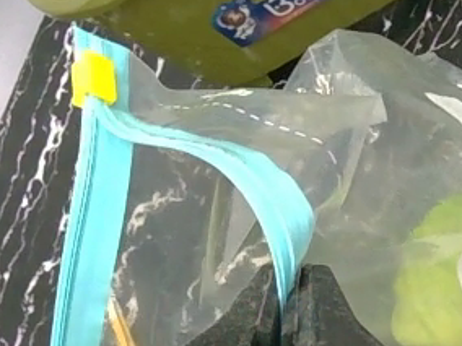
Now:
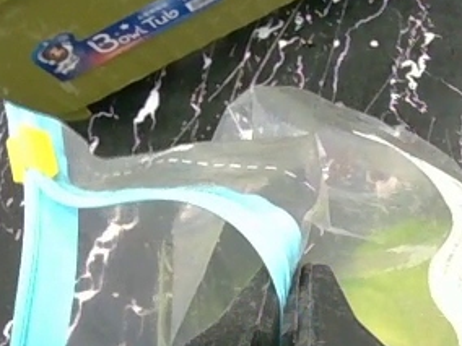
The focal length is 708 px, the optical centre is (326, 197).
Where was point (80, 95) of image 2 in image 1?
[260, 61]
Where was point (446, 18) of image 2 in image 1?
out of view
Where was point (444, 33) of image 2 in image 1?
out of view
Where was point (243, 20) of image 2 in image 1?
out of view
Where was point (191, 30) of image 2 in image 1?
out of view
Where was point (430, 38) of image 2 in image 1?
out of view
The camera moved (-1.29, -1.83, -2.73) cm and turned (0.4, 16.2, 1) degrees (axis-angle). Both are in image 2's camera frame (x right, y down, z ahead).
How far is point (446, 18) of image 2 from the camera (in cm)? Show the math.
In image 1: out of view, so can't triangulate
Depth by eye ≈ 46.5 cm
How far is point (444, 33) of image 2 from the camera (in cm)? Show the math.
In image 1: out of view, so can't triangulate
Depth by eye ≈ 46.2 cm
